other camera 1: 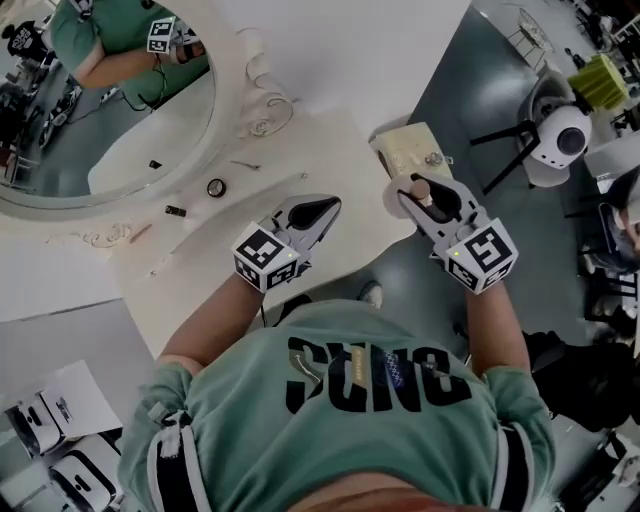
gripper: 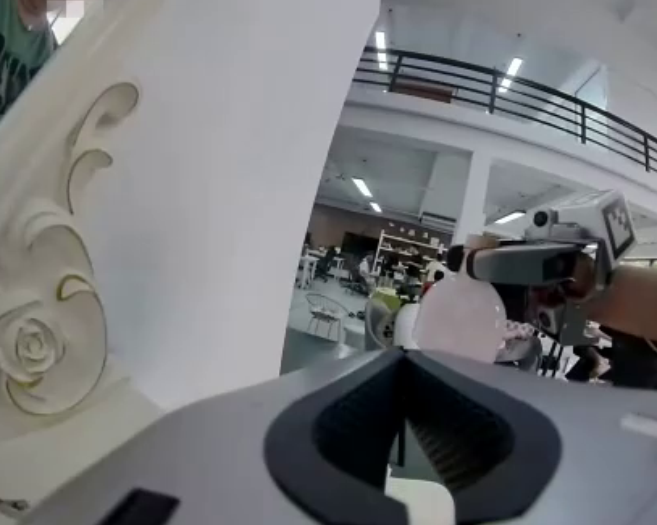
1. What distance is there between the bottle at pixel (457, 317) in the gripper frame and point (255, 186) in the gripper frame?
Around 41.9 cm, point to point.
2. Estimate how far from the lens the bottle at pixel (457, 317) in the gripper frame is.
17.7 cm.
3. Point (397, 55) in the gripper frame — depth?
It's 252.0 cm away.
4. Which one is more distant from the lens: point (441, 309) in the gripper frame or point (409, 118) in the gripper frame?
The farther one is point (409, 118) in the gripper frame.
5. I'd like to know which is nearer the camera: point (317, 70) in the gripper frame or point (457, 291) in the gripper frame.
Should be point (457, 291) in the gripper frame.
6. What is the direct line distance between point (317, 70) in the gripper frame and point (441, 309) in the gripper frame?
Around 60.9 cm.
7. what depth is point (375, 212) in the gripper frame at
Roughly 608.6 cm.
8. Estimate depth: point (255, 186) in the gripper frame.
About 46.1 cm from the camera.
